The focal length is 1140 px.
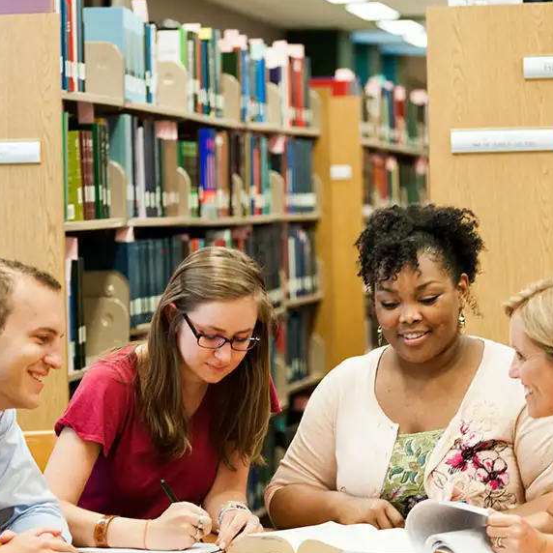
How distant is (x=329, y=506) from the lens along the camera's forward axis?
7.90 ft

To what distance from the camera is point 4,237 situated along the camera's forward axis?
3266 mm

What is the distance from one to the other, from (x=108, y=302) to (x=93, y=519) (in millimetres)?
1915

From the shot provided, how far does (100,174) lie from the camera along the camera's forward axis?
390cm

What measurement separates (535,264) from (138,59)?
5.71 ft

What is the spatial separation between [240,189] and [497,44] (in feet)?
7.98

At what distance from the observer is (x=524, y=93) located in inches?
129

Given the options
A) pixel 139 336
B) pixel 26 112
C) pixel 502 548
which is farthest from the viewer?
pixel 139 336

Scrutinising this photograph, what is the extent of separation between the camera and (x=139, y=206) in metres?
4.26

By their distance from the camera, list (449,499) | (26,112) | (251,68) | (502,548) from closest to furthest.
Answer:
(502,548) < (449,499) < (26,112) < (251,68)

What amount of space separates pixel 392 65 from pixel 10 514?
544 inches

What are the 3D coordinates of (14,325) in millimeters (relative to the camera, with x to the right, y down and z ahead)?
(-448, 83, 1935)

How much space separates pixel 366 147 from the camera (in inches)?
327

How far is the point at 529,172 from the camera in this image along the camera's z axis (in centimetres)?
328

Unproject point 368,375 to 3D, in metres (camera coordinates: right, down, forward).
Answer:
(0.21, 0.22, 2.58)

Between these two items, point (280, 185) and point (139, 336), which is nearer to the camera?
point (139, 336)

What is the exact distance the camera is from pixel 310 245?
6865 millimetres

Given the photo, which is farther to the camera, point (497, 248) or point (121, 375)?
point (497, 248)

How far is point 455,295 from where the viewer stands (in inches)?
99.9

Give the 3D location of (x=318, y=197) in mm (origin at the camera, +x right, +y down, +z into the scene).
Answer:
(258, -483, 7019)

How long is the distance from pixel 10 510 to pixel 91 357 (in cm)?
178

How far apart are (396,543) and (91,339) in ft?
7.18

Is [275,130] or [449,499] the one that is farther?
[275,130]
